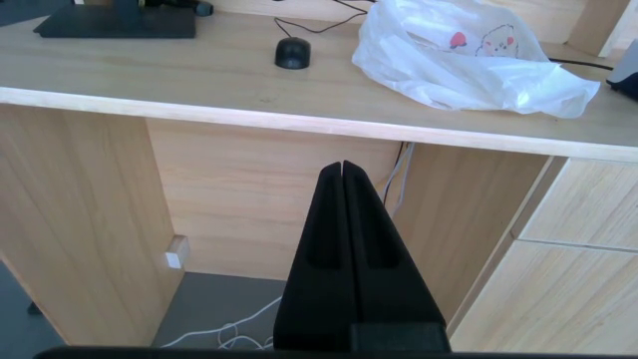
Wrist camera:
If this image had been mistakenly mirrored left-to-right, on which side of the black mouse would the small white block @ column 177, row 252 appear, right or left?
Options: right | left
right

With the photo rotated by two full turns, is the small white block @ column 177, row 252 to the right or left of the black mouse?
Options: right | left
left

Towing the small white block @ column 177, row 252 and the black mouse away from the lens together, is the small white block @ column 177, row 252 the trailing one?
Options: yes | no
no

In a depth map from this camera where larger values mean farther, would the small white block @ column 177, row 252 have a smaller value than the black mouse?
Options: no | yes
no

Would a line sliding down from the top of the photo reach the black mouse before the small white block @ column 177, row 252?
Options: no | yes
yes

